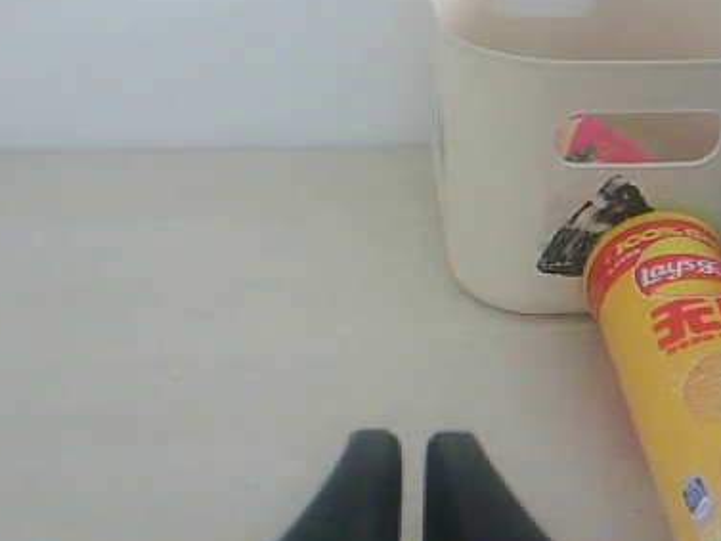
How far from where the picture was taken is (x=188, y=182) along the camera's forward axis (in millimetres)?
645

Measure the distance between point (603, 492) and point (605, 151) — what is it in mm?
194

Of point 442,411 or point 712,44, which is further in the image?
point 712,44

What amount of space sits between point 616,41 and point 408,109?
0.501 ft

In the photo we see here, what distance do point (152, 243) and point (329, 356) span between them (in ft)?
0.526

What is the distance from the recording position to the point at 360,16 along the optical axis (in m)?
0.639

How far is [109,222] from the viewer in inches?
23.49

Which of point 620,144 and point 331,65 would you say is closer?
point 620,144

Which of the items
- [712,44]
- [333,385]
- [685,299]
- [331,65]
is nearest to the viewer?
[685,299]

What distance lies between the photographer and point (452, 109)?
0.459m

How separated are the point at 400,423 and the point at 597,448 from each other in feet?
0.289

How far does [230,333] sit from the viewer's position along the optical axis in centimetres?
49.0

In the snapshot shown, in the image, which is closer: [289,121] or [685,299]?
[685,299]

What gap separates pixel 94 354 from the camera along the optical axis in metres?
0.478

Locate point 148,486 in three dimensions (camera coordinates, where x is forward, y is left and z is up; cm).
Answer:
(39.7, 8.7, -8.9)

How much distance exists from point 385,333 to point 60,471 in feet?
0.549

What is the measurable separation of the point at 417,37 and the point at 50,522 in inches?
15.97

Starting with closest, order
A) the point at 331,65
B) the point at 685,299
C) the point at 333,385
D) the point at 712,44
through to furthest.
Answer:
1. the point at 685,299
2. the point at 333,385
3. the point at 712,44
4. the point at 331,65

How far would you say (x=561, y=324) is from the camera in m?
0.486

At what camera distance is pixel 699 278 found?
399mm

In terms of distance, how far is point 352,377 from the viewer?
455 millimetres

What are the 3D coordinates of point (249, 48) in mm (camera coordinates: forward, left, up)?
(647, 75, 150)

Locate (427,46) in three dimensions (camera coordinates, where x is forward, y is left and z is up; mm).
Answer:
(653, -47, 155)
